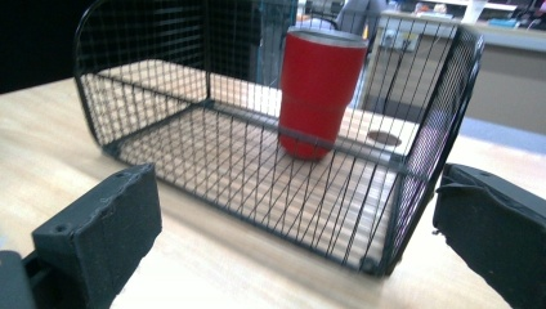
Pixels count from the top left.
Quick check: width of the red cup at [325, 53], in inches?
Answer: Something like 2.8 in.
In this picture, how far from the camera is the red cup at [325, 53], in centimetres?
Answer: Around 26.1 cm.
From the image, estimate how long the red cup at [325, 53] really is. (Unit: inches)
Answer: 5.9 in end to end.
